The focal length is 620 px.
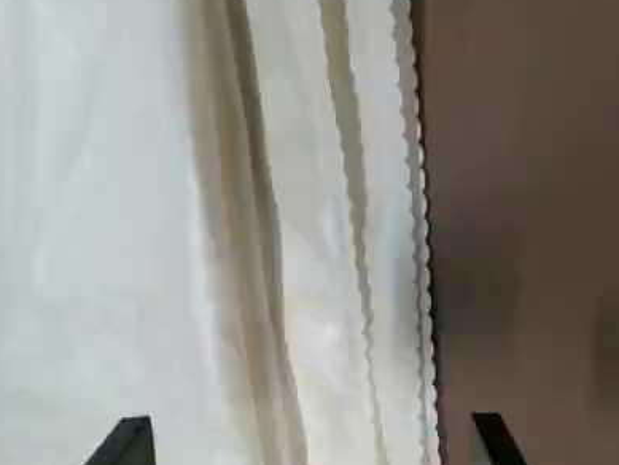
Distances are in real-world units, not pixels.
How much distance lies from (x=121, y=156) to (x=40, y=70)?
1.97 inches

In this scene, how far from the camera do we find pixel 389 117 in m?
0.178

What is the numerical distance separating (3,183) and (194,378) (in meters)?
0.117

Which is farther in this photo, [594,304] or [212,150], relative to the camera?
[212,150]

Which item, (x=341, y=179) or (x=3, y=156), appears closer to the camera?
(x=341, y=179)

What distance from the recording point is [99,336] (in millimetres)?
254

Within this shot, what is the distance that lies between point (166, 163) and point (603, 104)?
14.2 centimetres

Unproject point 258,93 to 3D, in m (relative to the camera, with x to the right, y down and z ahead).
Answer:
(-0.016, -0.044, 0.196)

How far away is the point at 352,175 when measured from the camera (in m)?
0.187

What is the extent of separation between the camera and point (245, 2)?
0.190 metres

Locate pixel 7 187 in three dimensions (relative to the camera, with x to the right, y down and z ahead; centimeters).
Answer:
(-12.6, -1.9, 26.4)

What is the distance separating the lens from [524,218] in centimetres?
16.6

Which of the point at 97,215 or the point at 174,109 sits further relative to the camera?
the point at 97,215

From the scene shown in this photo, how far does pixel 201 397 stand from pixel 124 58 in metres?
0.125

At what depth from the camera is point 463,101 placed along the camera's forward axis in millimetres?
168

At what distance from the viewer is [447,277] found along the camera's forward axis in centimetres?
18.0

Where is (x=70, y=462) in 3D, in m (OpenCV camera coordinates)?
(-0.104, 0.100, 0.279)

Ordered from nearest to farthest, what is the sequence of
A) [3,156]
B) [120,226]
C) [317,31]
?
[317,31] < [120,226] < [3,156]

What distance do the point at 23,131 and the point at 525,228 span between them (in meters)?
0.198

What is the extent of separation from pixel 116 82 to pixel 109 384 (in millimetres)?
121

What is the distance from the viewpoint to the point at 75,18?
0.225m

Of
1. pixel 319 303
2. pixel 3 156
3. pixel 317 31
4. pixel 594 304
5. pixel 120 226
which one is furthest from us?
pixel 3 156

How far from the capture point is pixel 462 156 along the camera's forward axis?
171mm
